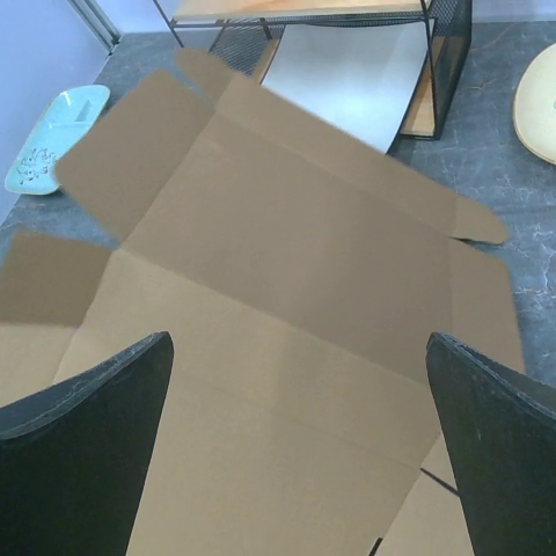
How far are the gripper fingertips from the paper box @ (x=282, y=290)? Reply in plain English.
169 mm.

